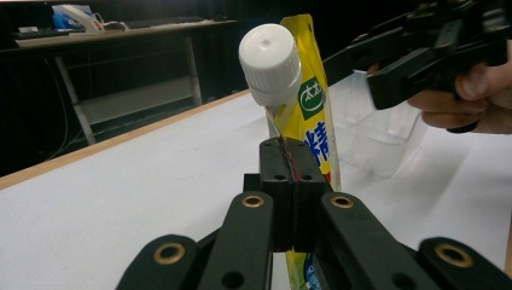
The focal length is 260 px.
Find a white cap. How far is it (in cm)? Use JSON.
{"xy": [267, 50], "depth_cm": 10.6}
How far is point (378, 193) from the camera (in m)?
0.314
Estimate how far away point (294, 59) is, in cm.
10.7
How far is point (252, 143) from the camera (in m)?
0.432
